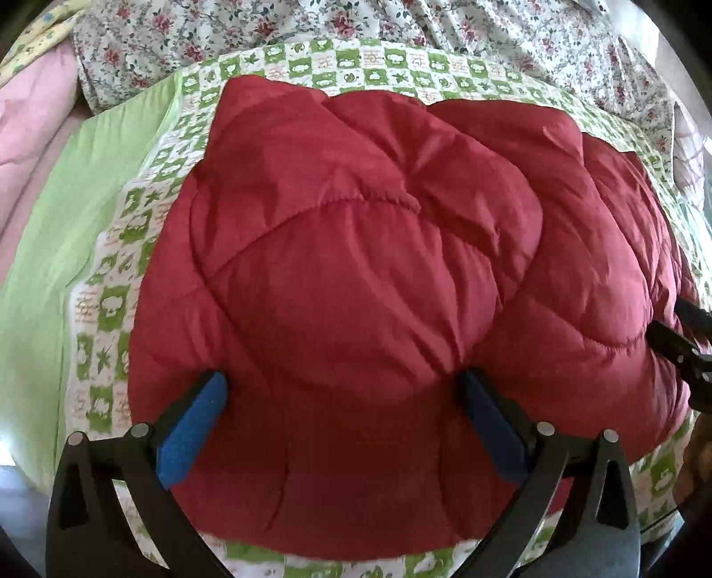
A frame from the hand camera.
the spot at (256,81) vs the spot at (413,458) closest: the spot at (413,458)
Euclidean the spot at (293,250)–the spot at (413,458): 89 mm
range to the spot at (555,347): 80 mm
less depth (the spot at (576,285) vs the spot at (293,133)): the spot at (576,285)
the spot at (293,250) depth estimate: 99 mm
the spot at (371,379) depth estimate: 91 mm
the spot at (371,379)–the spot at (256,81) distance: 195 mm
